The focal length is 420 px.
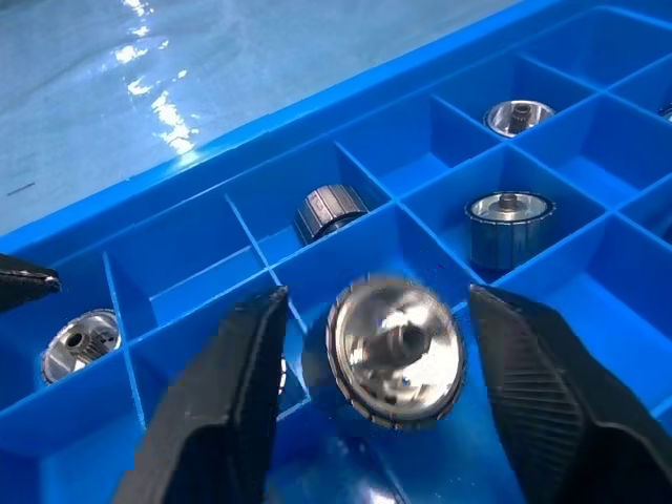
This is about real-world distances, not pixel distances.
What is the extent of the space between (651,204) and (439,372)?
0.400 feet

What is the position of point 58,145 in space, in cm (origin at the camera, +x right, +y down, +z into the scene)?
(-20.8, -8.0, 31.4)

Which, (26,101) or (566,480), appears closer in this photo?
(566,480)

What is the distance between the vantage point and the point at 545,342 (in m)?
0.071

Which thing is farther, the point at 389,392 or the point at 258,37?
the point at 258,37

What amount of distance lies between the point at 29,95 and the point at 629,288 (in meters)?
0.468

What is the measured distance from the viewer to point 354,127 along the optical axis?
18.5 cm

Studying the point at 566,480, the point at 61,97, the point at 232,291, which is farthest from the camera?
the point at 61,97

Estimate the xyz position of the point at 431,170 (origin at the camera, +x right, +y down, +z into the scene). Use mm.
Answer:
(51, -40, 208)

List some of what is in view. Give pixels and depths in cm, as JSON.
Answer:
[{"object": "metal roller", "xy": [398, 352], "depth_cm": 9.7}]

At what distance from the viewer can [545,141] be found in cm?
18.3

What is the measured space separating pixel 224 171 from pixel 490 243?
0.109 m

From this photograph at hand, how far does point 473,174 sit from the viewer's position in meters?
0.174

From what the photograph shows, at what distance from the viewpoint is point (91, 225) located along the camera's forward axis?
5.91 inches

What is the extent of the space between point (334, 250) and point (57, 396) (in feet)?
0.349

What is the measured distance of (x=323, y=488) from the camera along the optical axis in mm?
129

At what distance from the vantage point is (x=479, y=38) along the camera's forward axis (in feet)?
0.626

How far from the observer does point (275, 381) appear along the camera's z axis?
0.082 metres
